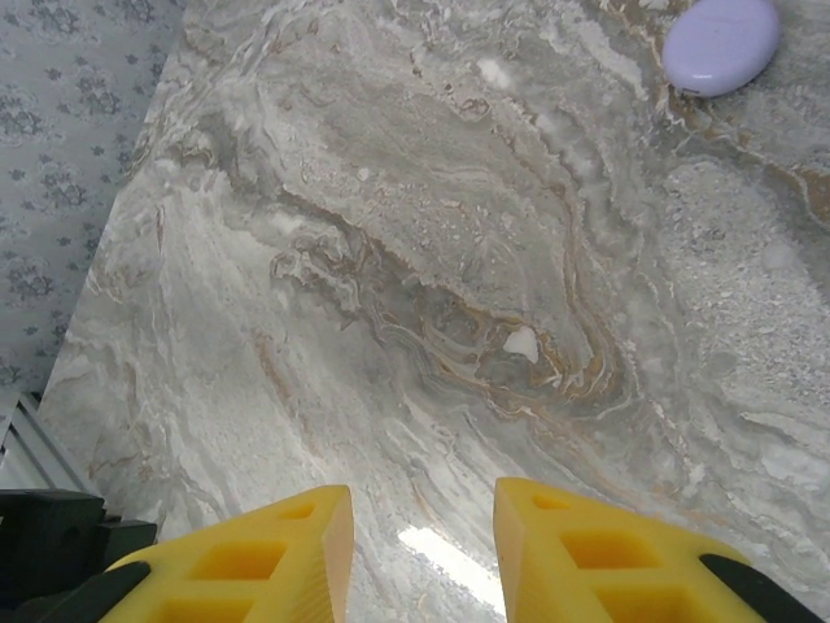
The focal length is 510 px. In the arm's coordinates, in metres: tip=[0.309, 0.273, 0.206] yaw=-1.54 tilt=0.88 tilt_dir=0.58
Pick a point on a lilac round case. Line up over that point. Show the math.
Lilac round case: at (721, 42)
Spot straight below the gripper: (627, 470)
Gap right in the image: about 0.074 m
Gap up in the image: about 0.196 m
Image right, in the arm's axes = (cos(yaw), sin(yaw)) = (cos(-1.54), sin(-1.54)) = (0.031, -1.000)
Image up, in the arm's axes = (-sin(yaw), cos(yaw)) = (1.000, 0.031)
Move = gap right * image right + gap up * image up = 0.074 * (0.031, -1.000) + 0.196 * (1.000, 0.031) = (0.198, -0.068) m
New position = tip + move = (0.309, 0.273) + (0.198, -0.068) = (0.507, 0.205) m
Distance to move = sqrt(0.198^2 + (-0.068)^2) = 0.209 m
Lined up before the move (within 0.02 m)? 0.209 >= 0.02, so no
